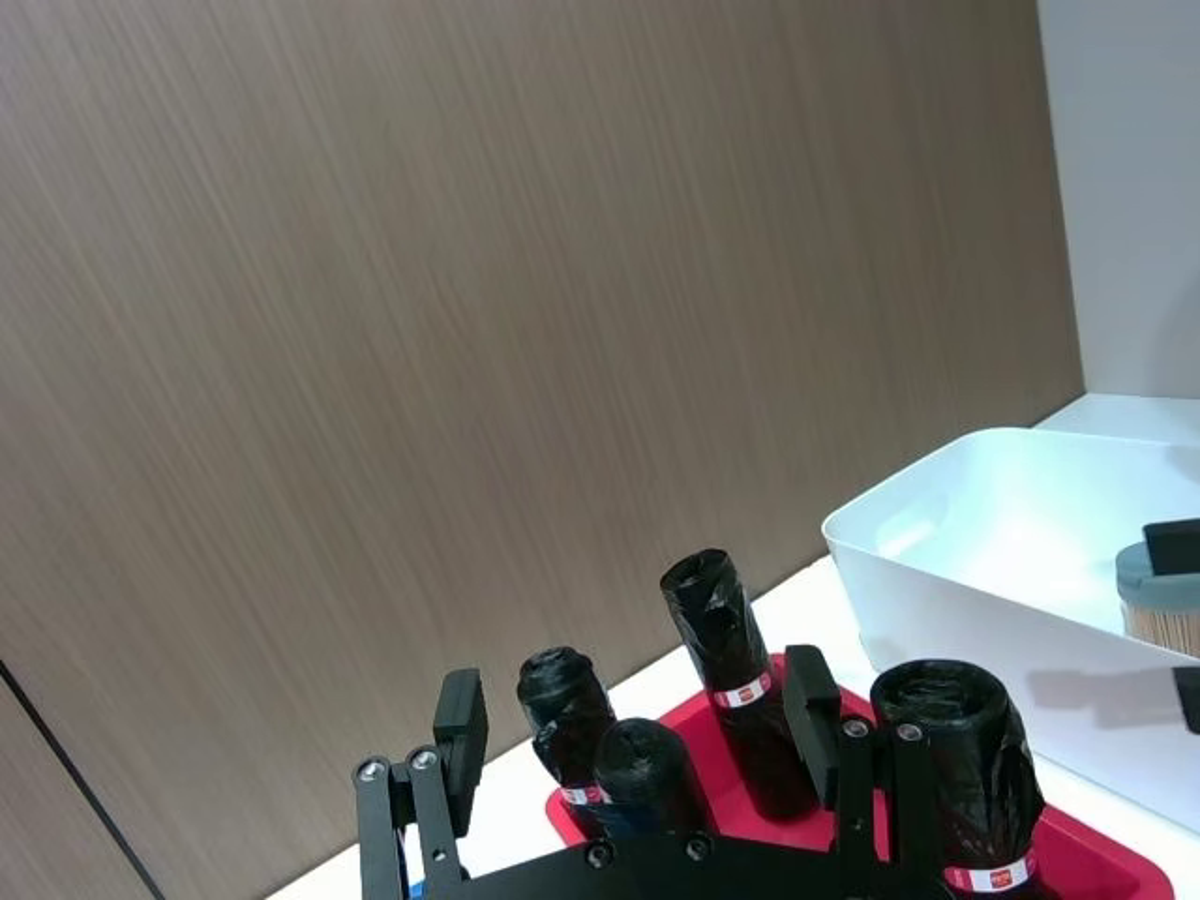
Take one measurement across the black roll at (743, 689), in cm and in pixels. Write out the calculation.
Actual size ≈ 16.0 cm
Endpoints: (689, 558), (795, 814)
Size in the image = √((795 - 689)² + (814 - 558)²) = 277 px
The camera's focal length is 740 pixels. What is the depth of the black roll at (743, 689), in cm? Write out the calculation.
Depth = focal length · actual size / size in the image = 740 · 16.0 / 277 = 42.7 cm
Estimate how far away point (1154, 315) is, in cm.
74.7
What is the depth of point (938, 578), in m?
0.419
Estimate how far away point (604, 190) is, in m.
0.560
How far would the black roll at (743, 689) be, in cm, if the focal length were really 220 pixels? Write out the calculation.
Depth = focal length · actual size / size in the image = 220 · 16.0 / 277 = 12.7 cm
